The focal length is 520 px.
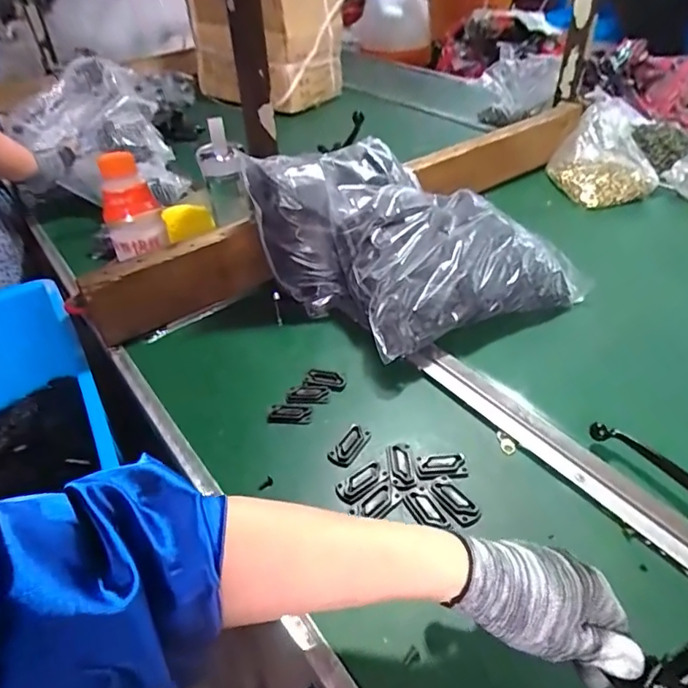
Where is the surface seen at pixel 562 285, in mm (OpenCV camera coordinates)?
(270, -72, 647)

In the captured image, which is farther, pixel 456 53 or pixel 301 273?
pixel 456 53

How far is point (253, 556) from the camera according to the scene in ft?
1.02

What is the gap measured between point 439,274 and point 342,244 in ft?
0.43

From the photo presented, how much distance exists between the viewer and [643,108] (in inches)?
69.32

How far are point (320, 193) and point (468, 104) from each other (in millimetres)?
712

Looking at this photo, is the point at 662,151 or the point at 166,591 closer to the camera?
the point at 166,591

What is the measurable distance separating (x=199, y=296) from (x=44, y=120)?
57.1 cm

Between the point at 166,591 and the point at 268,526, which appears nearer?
the point at 166,591

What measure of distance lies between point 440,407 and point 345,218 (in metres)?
0.26

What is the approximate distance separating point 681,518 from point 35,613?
0.46 metres

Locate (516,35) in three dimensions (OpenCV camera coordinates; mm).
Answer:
(657, -1178, 1993)

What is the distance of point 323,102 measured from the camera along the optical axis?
1.33 m

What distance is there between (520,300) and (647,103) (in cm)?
158.4

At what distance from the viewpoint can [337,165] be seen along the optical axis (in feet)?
2.13

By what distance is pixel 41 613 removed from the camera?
0.22 metres

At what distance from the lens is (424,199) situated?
26.12 inches

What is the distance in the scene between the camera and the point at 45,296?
0.80 metres

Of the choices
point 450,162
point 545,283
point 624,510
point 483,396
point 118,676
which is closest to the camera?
point 118,676

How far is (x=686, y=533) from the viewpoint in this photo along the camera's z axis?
0.42 metres

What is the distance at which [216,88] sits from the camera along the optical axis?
142.8 cm

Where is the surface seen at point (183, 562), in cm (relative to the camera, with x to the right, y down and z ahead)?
(-8.7, 11.9, 28.5)

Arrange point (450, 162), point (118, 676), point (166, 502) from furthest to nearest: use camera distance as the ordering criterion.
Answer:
point (450, 162)
point (166, 502)
point (118, 676)
